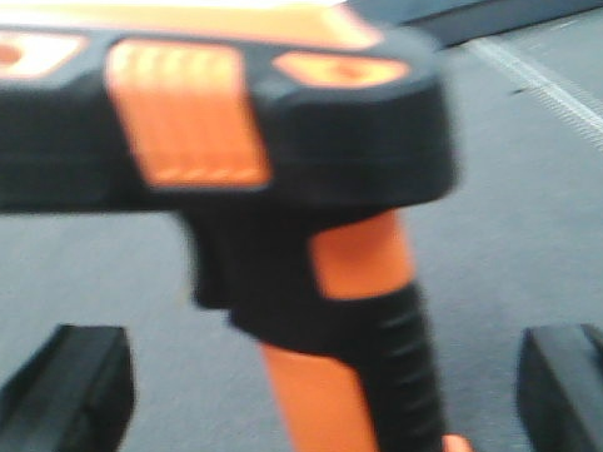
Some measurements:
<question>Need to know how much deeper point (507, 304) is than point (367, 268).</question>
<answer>160 mm</answer>
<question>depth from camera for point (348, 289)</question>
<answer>136 mm</answer>
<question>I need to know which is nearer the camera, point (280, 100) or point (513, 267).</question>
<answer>point (280, 100)</answer>
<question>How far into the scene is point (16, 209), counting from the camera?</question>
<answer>111 mm</answer>
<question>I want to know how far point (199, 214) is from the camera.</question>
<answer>126 mm</answer>
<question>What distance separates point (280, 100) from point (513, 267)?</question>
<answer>246 mm</answer>
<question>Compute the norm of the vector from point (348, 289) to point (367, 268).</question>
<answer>6 mm</answer>
